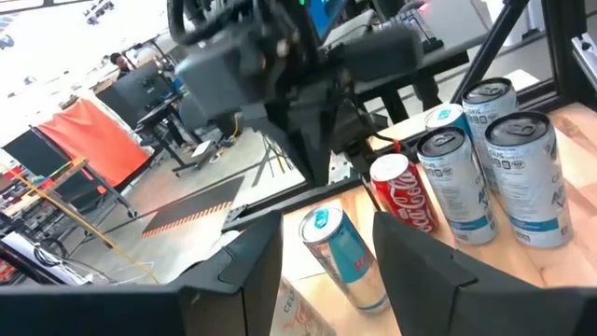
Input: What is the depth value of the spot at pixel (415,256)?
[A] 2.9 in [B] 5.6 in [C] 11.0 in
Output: [A] 2.9 in
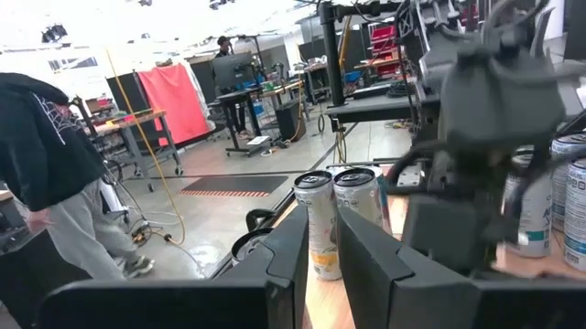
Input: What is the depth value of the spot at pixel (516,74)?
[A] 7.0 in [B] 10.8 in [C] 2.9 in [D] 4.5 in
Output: [A] 7.0 in
